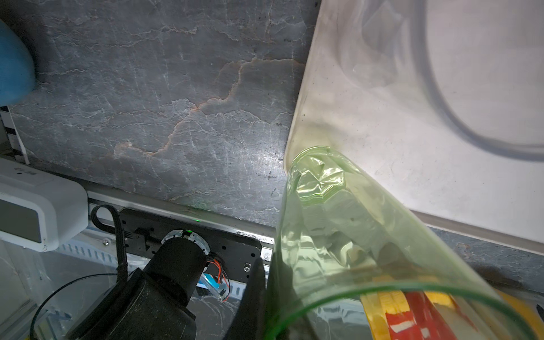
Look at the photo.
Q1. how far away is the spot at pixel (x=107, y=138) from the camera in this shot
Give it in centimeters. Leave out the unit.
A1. 22.7

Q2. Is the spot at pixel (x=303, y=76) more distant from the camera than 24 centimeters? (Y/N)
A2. N.

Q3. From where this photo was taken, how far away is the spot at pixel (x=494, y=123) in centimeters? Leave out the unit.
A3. 17.6

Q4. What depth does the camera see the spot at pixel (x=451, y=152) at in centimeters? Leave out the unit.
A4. 18.9

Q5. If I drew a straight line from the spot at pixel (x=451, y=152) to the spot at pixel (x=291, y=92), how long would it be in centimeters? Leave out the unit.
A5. 16.8

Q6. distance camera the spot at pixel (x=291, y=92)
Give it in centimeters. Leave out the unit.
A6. 18.7

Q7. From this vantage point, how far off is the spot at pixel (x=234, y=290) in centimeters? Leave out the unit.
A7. 28.4

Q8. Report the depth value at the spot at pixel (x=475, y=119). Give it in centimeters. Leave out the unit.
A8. 17.6

